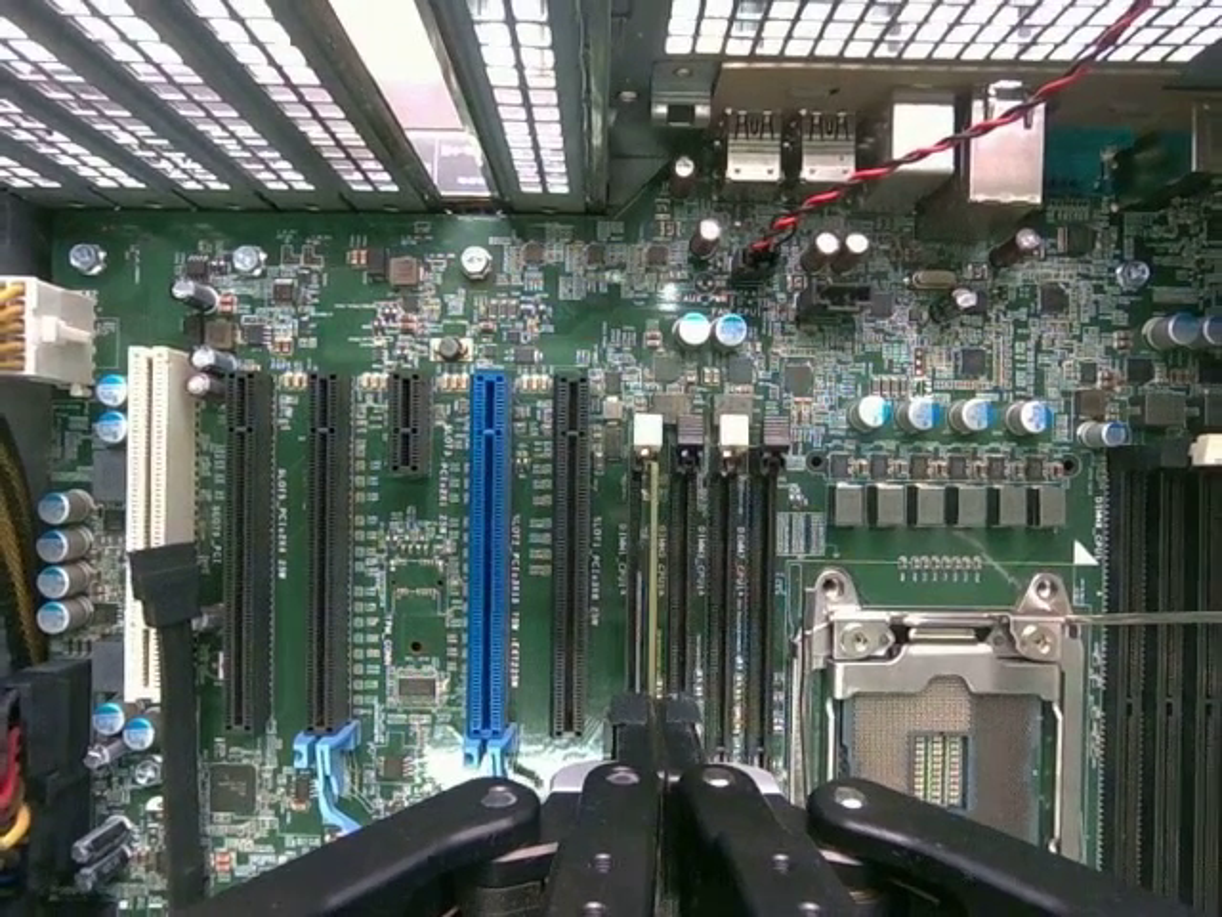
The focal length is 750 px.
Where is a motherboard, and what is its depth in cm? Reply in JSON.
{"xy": [499, 476], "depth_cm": 18.8}
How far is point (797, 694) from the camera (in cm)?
19.3
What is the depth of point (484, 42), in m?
0.117
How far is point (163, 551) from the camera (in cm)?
17.5
